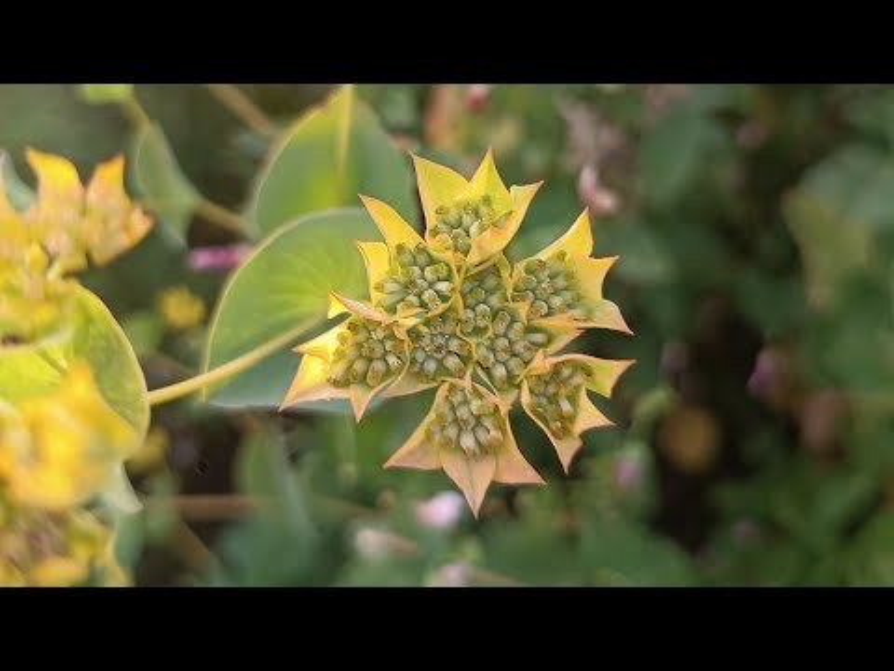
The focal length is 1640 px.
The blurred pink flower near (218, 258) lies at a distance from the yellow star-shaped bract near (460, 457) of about 9.8 centimeters.
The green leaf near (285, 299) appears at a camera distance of 21.0 centimeters.
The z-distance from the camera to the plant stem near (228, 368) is 19.8 centimeters.
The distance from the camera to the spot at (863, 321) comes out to 31.4 centimeters.
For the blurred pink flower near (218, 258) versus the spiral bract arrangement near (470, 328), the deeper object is the blurred pink flower.
